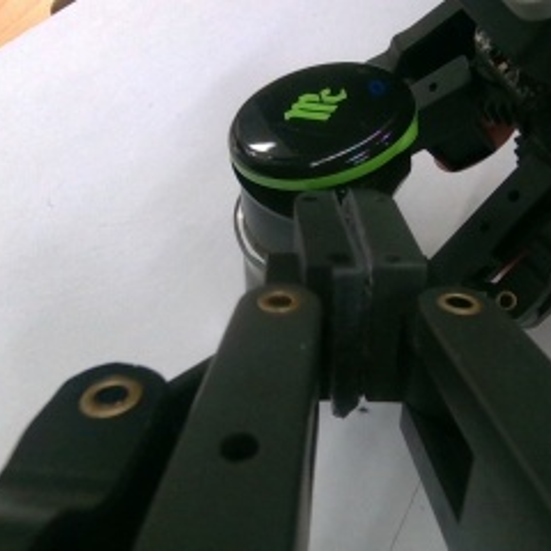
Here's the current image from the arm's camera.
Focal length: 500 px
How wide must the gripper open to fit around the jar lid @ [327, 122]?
4.1 centimeters
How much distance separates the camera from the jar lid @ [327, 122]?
11.0 centimeters
